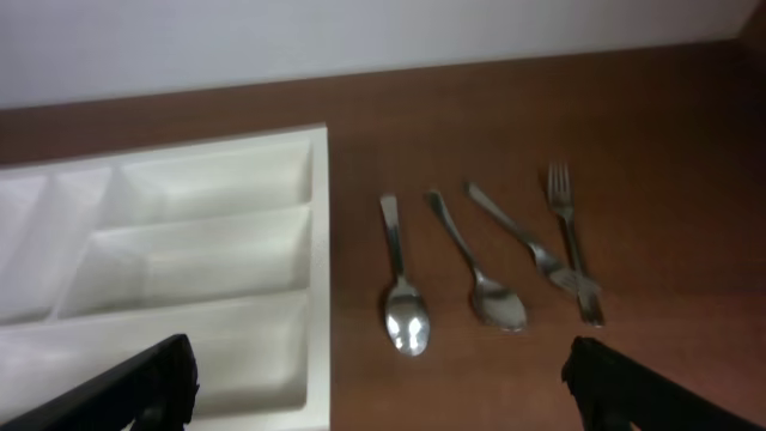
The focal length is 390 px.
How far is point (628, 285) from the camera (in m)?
0.374
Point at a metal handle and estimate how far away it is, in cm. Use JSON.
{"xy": [387, 199], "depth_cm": 46.2}
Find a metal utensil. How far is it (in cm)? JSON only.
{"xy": [559, 274], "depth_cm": 38.6}
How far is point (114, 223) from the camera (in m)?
0.440
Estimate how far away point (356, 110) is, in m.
0.570
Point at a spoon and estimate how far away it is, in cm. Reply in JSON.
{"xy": [498, 305], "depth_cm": 34.9}
